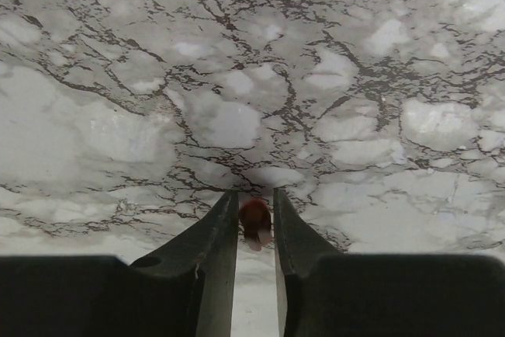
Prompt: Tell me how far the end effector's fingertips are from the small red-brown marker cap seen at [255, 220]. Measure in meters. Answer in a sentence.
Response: The small red-brown marker cap seen at [255, 220] lies roughly 0.010 m from the fingertips.

